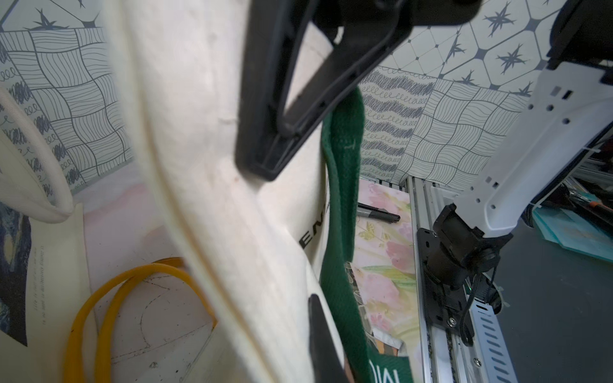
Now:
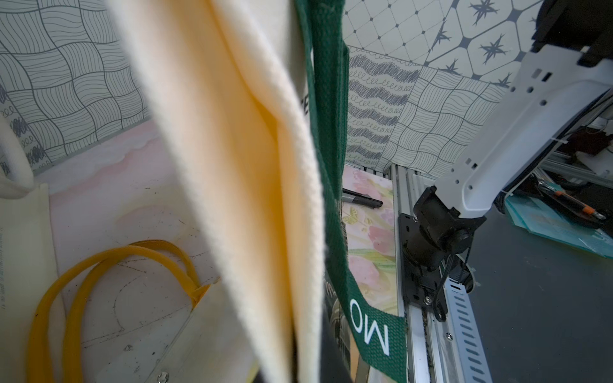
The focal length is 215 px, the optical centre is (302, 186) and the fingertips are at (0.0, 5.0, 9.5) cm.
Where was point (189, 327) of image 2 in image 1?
[210, 346]
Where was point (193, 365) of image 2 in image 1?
out of view
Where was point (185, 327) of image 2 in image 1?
[206, 346]
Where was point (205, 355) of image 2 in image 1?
[225, 375]
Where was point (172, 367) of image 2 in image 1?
out of view
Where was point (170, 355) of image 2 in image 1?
[192, 375]
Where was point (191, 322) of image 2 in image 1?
[211, 342]
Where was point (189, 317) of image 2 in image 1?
[210, 336]
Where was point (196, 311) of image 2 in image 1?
[216, 332]
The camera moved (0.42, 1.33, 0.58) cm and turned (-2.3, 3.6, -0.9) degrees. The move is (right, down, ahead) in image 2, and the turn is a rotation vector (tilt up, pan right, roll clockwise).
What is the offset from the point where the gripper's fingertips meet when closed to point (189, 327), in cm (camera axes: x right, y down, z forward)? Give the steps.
In image 1: (210, 346)
Lens distortion: small
With the camera's turn undone = (210, 346) rotated by (2.3, -3.6, 0.9) degrees = (194, 336)
Shift in y = 336 - 327 = 9 px, too small to triangulate
Depth ≈ 27.2 cm
Right of the camera ≈ -14.3 cm
Down from the camera ≈ 16.7 cm
From the fingertips = (right, down, depth) - fingertips = (-14.3, 16.7, 27.2) - (0.0, 5.0, 9.5) = (-14.3, 11.7, 17.7) cm
Between the fingers? no
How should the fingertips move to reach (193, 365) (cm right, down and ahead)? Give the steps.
In image 1: out of view, so can't triangulate
Depth ≈ 25.2 cm
Right of the camera ≈ -12.7 cm
Down from the camera ≈ 19.7 cm
From the fingertips = (right, down, depth) - fingertips = (-12.7, 19.7, 25.2) - (0.0, 5.0, 9.5) = (-12.7, 14.7, 15.7) cm
Between the fingers? no
